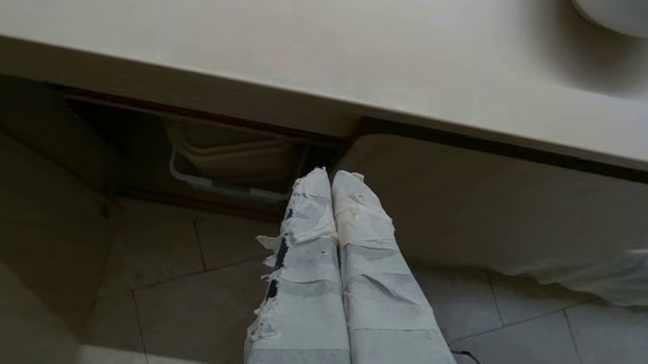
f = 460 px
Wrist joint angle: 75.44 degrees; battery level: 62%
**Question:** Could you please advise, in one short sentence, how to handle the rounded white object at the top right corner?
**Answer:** Lift it gently and keep it level, in case it is fragile or holds something.

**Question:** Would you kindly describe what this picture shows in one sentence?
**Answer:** Two gripper fingers wrapped in worn, pale tape point towards the edge of a cream-coloured surface, with a tiled floor and a shadowy space below it.

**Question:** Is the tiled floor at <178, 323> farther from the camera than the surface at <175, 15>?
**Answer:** yes

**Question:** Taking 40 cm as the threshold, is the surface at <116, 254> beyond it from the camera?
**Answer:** yes

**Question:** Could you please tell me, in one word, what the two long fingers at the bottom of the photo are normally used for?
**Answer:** Gripping

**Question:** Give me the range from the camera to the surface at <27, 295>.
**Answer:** 69.0 cm

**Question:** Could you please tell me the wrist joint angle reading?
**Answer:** The wrist joint angle is 75.44 degrees.

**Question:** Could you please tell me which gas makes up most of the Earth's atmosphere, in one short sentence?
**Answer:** Nitrogen makes up most of the Earth's atmosphere.

